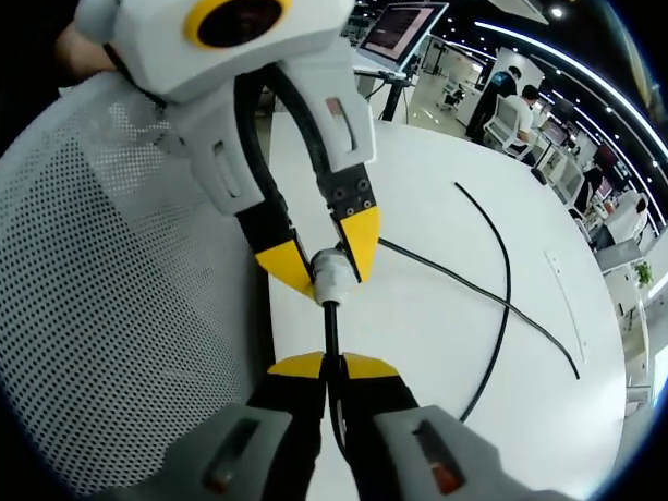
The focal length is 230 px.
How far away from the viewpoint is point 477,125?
277.0 centimetres

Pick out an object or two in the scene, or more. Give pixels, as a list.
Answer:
- cable (330, 321)

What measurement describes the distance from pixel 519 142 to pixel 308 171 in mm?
2798

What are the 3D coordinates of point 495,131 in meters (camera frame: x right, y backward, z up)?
(1.945, -2.005, 1.462)

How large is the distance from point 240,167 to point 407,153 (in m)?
0.457

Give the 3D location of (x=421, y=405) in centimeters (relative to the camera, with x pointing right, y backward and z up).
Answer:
(8.7, -18.0, -15.6)

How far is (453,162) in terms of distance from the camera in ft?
1.601

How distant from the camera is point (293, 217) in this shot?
29.1cm

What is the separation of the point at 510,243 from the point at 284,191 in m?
0.424

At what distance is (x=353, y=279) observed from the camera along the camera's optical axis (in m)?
0.128

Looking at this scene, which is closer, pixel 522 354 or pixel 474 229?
pixel 522 354

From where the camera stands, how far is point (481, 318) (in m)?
0.249

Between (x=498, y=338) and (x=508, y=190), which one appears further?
(x=508, y=190)

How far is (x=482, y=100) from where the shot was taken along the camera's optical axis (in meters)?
2.493

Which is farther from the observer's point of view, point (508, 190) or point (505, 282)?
point (508, 190)

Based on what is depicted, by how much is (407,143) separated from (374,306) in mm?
425

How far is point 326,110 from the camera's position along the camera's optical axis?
0.272 feet

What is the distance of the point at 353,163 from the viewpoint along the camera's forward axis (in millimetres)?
98
